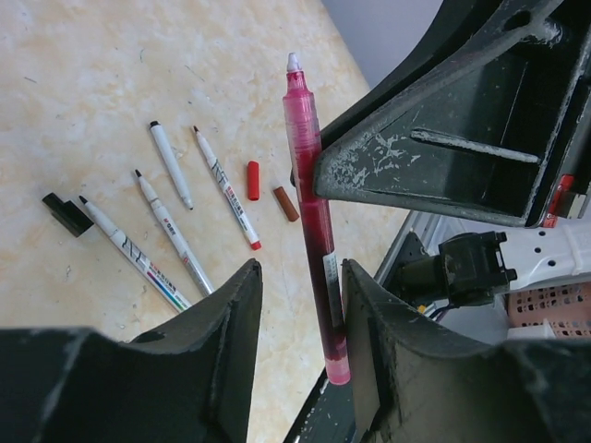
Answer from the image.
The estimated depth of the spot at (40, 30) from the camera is 10.9 inches.
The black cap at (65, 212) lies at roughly 9.6 inches from the camera.
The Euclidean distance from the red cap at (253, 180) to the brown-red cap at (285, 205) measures 1.9 inches.
